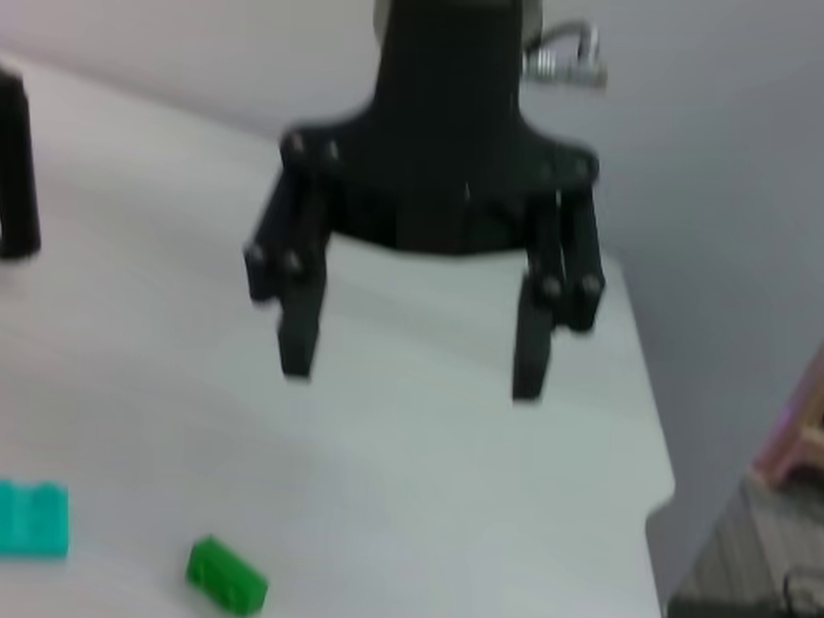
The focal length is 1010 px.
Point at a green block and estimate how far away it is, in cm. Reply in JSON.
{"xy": [225, 577], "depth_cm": 36.3}
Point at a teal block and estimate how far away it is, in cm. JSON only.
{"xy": [22, 518], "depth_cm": 36.3}
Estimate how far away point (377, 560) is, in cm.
41.6
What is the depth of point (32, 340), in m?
0.48
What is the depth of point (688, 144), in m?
0.85
